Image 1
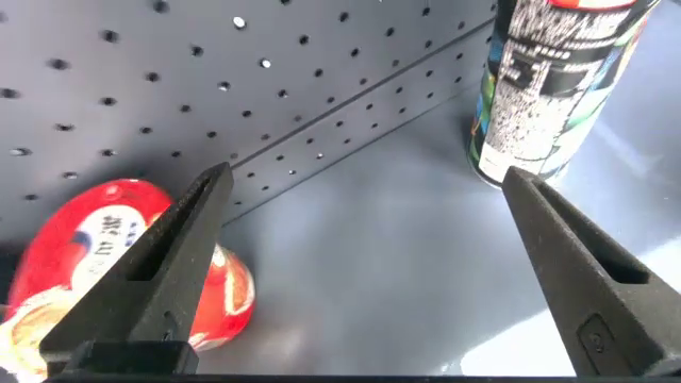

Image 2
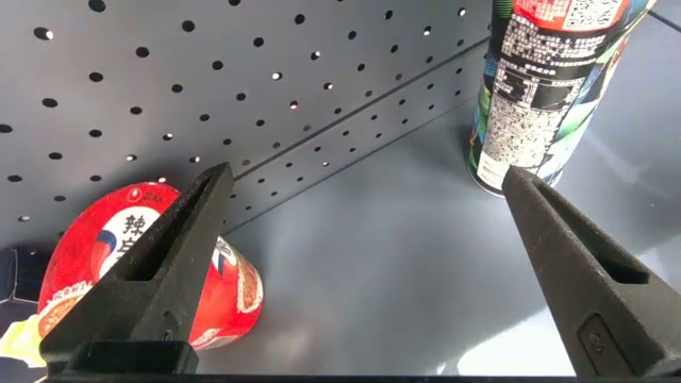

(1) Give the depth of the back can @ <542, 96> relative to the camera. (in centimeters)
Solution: 16.0
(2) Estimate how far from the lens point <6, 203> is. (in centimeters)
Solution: 18.4
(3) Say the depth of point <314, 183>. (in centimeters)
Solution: 29.3
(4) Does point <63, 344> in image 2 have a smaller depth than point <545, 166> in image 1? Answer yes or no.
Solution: Yes
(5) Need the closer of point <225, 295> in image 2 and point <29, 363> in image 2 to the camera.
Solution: point <225, 295> in image 2
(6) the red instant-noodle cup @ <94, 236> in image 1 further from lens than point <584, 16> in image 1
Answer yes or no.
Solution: Yes
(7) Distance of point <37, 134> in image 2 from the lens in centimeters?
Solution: 16.5
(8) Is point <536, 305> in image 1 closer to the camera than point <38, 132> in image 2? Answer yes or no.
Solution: No
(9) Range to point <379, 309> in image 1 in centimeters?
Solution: 22.6
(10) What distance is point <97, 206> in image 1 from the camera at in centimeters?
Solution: 17.8
